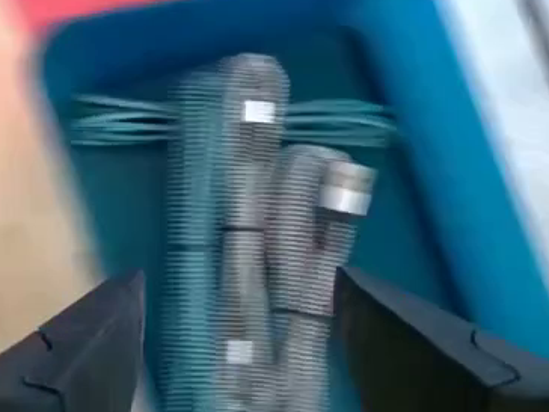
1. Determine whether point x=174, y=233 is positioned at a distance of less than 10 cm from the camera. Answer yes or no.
No.
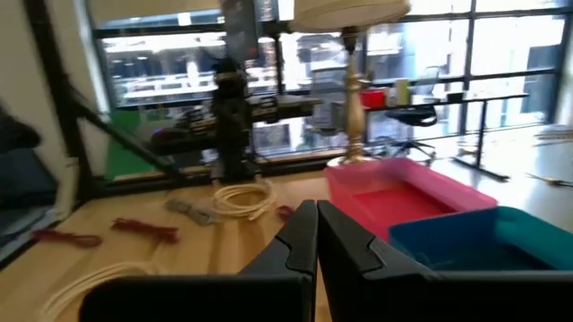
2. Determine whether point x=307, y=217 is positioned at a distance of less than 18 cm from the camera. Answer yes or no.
Yes.
